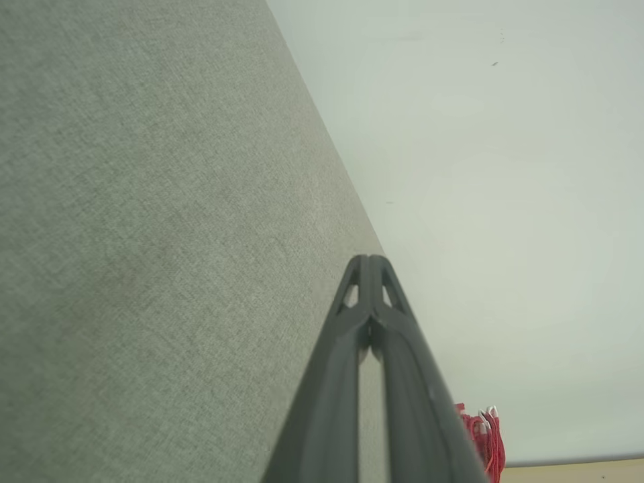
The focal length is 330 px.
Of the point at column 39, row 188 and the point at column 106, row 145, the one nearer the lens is the point at column 39, row 188.
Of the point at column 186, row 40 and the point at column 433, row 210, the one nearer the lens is the point at column 186, row 40.
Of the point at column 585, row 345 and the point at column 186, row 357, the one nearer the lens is the point at column 186, row 357.
